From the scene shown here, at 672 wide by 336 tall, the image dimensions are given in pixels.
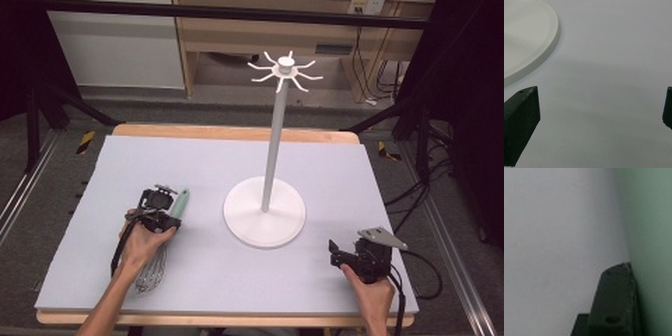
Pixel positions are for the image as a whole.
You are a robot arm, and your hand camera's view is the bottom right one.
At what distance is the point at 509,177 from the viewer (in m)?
0.126

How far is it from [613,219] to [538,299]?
3.4cm

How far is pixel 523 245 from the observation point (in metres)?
0.120

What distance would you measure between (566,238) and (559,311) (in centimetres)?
2.3

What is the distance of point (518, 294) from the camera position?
0.117 meters

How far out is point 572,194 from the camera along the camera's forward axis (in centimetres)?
12.1

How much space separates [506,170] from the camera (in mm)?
127

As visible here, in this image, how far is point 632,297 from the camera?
0.263 feet

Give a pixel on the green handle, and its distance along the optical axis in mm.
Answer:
(667, 230), 83 mm

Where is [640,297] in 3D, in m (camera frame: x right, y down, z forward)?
(0.013, 0.011, 0.086)

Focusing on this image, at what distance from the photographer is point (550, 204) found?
0.122 meters

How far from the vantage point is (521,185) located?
12.5cm

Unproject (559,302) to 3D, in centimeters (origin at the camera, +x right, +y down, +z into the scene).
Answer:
(-0.8, 1.6, 11.4)
